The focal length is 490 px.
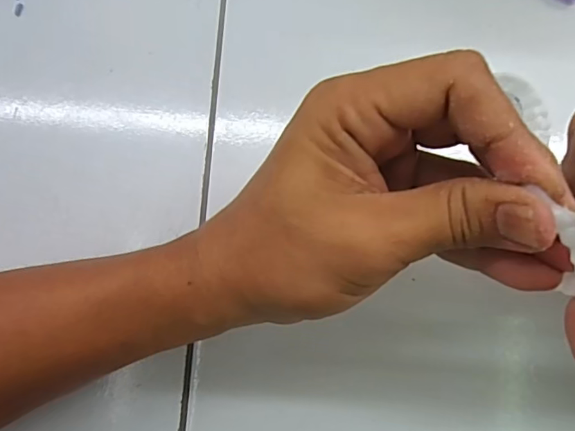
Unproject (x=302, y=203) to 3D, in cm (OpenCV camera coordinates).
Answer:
(0.5, -0.4, 17.0)

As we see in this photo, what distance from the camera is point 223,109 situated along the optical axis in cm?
28.4

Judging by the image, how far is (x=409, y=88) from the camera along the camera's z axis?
0.161m

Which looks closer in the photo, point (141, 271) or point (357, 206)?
point (357, 206)

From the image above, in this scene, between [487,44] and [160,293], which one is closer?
[160,293]

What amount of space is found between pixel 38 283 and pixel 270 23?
19.4 centimetres

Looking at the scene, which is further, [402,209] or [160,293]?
[160,293]

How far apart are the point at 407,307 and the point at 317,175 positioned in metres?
0.130

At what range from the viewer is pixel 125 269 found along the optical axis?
0.647ft

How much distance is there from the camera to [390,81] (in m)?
0.164

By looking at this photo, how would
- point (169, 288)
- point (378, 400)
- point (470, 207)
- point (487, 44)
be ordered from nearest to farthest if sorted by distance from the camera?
point (470, 207) < point (169, 288) < point (378, 400) < point (487, 44)

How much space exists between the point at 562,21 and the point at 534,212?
0.694 ft

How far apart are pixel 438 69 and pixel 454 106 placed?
13 millimetres

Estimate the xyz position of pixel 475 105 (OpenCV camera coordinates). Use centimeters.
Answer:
(5.8, -3.5, 15.4)

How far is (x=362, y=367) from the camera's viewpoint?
268 mm

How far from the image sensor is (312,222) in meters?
0.169

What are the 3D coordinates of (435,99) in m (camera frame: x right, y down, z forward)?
(0.047, -0.037, 0.159)

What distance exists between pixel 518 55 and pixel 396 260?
8.10 inches

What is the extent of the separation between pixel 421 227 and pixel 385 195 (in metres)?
0.017

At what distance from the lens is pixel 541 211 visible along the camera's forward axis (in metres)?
0.149

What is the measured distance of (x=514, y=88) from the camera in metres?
0.283

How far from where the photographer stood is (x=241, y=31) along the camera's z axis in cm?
29.0

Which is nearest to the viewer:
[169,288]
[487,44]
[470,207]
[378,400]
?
[470,207]
